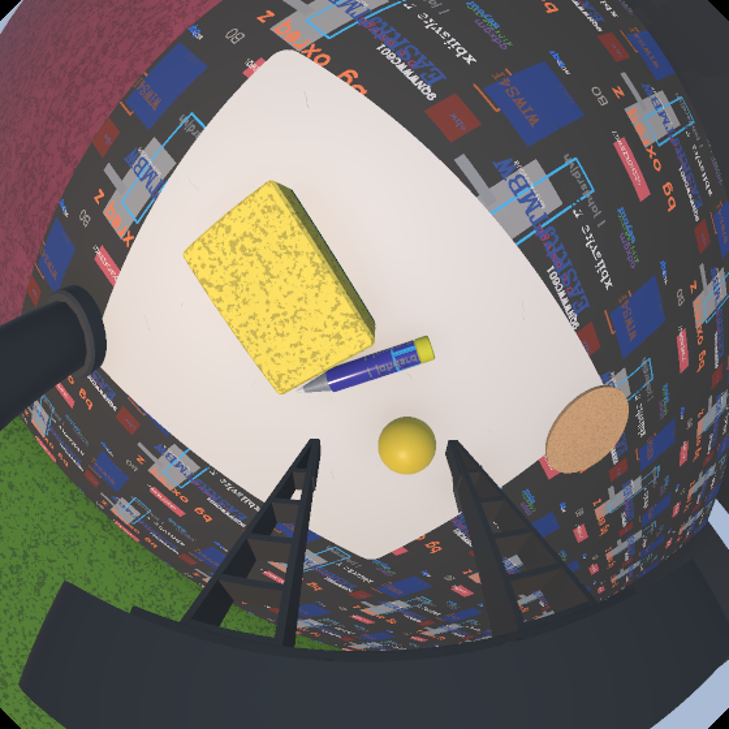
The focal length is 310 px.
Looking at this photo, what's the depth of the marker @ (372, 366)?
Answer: around 20.2 centimeters
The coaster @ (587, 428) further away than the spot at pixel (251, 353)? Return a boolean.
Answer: true
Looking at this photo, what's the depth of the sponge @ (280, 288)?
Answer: around 16.1 centimeters
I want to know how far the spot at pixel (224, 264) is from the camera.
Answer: around 15.5 centimeters
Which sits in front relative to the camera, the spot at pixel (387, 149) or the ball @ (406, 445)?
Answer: the spot at pixel (387, 149)
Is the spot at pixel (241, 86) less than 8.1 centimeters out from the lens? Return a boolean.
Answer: false
